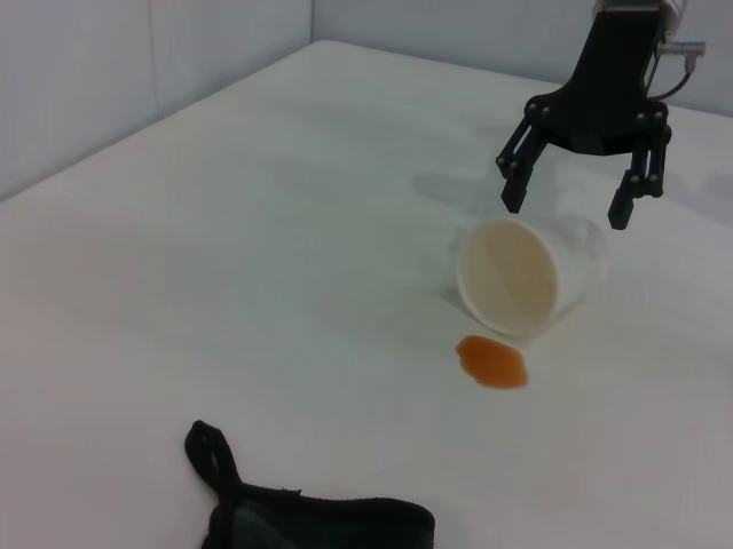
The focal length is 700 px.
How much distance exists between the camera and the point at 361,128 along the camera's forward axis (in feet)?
2.253

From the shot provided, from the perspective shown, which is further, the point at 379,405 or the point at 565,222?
the point at 565,222

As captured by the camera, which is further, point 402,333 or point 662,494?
point 402,333

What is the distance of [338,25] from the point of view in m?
0.926

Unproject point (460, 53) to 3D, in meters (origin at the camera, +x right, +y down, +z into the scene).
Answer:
(0.130, -0.287, 0.896)

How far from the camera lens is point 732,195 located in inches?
25.26

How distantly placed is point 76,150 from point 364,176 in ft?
0.756

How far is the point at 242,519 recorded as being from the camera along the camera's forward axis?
0.905 feet

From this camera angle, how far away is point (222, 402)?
34.8 cm

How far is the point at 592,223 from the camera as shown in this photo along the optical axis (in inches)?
22.14

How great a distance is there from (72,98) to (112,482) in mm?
341

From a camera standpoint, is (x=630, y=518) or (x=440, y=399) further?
(x=440, y=399)

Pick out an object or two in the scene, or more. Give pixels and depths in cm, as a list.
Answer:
- stain (493, 361): 39.9 cm
- cup (521, 276): 42.1 cm
- rag (310, 520): 28.1 cm

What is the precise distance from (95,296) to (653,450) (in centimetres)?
31.6

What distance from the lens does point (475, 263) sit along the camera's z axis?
1.439 ft

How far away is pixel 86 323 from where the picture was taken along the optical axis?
388mm

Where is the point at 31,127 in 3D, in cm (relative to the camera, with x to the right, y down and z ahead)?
(-23.3, -10.7, 50.1)

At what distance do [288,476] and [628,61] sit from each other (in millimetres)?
317
